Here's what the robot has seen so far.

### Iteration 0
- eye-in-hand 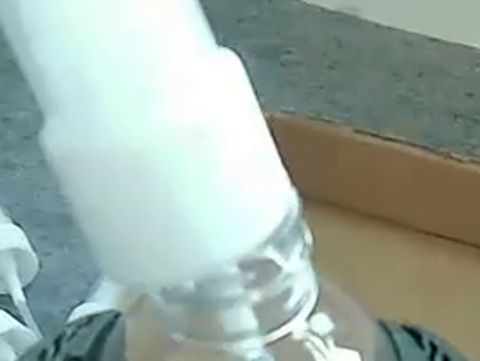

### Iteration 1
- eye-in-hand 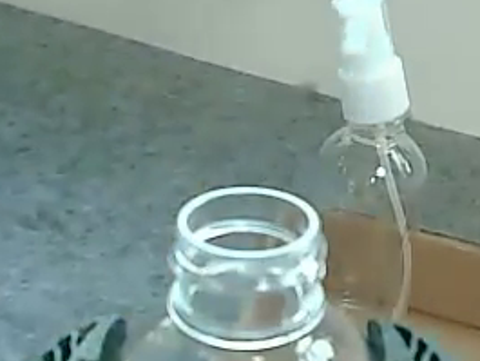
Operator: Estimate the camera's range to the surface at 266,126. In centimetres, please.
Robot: 49.1
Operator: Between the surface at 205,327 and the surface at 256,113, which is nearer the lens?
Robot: surface at 205,327
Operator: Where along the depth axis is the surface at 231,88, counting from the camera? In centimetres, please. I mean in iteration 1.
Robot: 53.2
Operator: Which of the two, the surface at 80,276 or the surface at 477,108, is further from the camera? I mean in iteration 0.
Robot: surface at 477,108
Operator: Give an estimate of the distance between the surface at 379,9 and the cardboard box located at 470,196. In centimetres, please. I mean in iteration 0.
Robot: 19.1
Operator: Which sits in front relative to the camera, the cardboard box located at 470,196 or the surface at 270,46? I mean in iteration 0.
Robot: cardboard box located at 470,196
